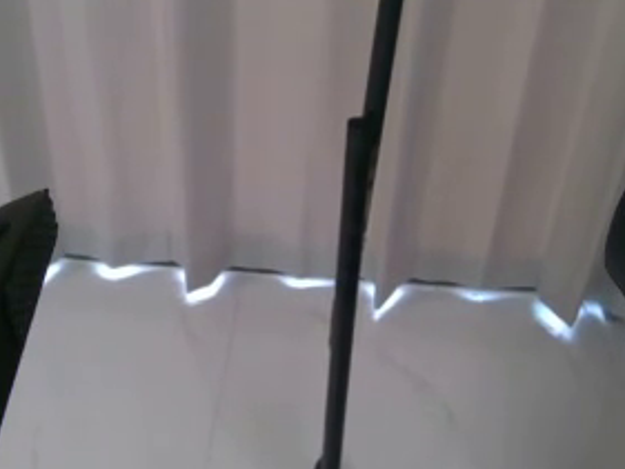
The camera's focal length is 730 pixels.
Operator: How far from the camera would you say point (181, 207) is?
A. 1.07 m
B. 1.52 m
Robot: B
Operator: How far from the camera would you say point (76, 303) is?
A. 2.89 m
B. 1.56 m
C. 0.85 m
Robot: B
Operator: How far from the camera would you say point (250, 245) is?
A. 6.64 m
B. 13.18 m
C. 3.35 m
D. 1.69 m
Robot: D
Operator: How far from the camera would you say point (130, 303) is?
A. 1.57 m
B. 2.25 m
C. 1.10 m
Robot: A
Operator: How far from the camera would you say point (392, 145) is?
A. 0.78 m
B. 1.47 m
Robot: B
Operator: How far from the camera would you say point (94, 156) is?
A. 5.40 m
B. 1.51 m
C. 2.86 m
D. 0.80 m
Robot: B
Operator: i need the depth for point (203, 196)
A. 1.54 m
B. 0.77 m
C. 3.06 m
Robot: A
